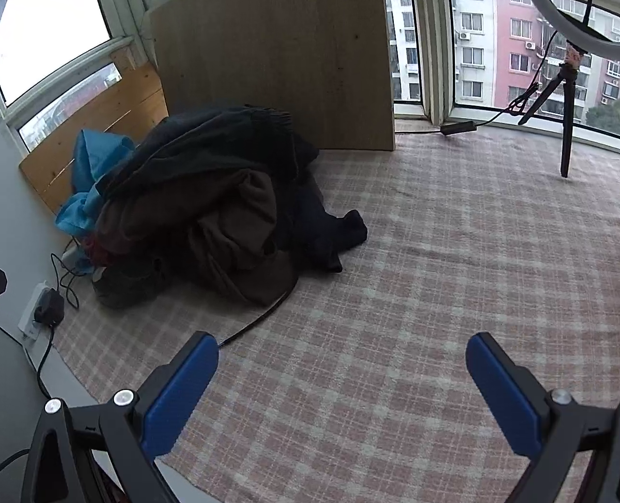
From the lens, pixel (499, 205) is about 34.6cm away.
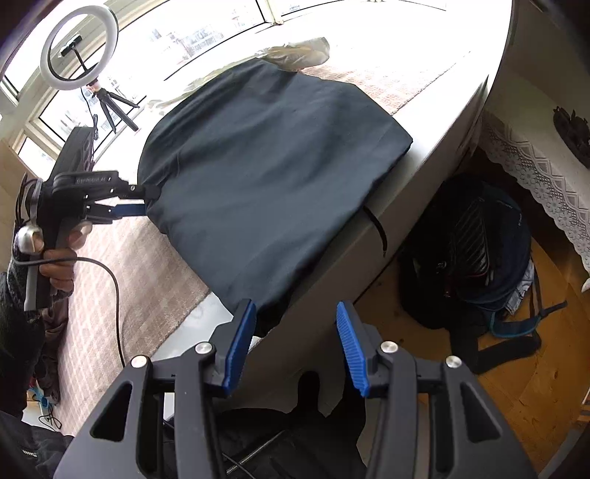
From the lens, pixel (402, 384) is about 5.2cm away.
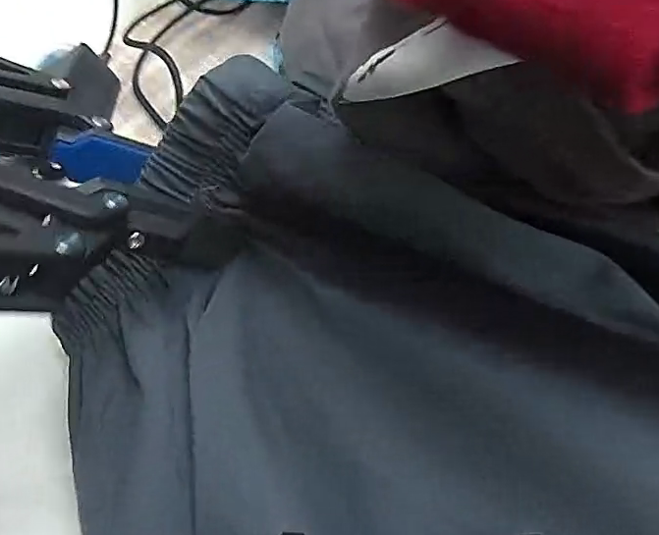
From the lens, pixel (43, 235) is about 15.7cm away.
